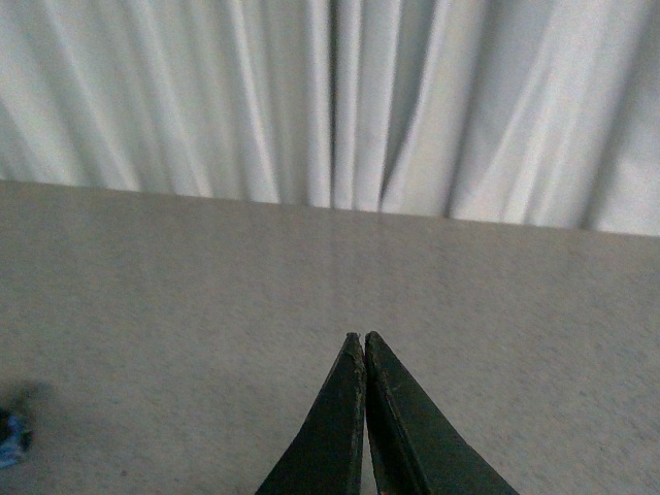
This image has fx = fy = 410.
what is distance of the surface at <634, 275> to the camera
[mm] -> 479 mm
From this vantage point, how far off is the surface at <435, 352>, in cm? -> 39.1 cm
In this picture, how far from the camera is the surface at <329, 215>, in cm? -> 62.5 cm
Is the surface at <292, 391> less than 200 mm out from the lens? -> nope
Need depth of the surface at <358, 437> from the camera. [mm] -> 67 mm
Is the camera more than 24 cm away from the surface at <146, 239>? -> yep
